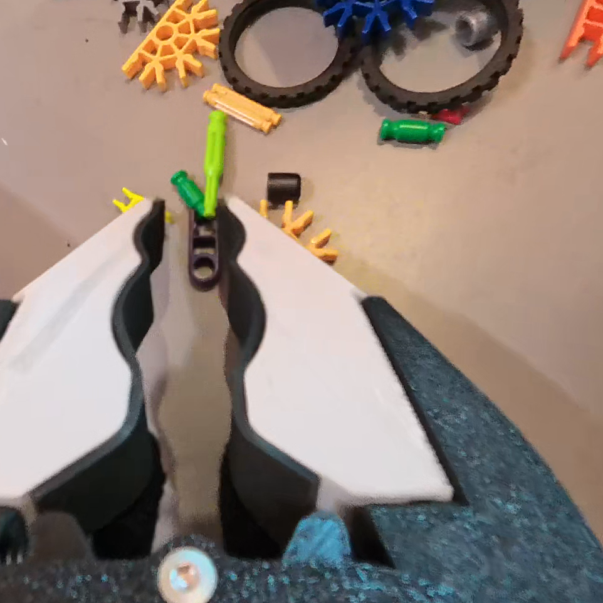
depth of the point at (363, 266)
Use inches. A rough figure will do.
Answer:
Approximately 6 in.
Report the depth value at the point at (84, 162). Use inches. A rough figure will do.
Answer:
Approximately 6 in.
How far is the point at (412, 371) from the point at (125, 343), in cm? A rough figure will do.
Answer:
Approximately 5 cm.
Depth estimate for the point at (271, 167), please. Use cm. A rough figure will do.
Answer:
Approximately 16 cm.
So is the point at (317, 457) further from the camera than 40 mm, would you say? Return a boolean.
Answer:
True
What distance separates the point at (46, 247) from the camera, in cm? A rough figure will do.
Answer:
Approximately 15 cm.
